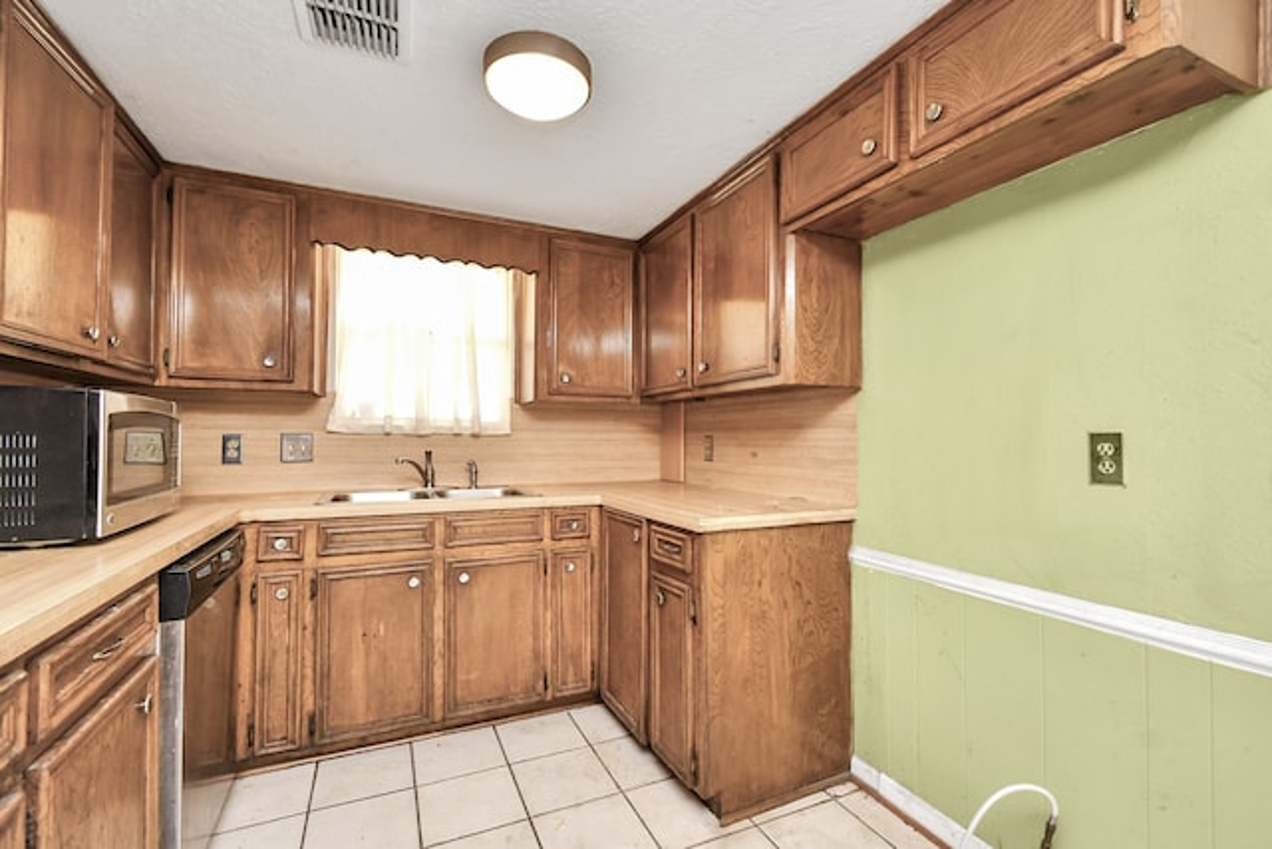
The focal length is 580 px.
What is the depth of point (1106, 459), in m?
1.326
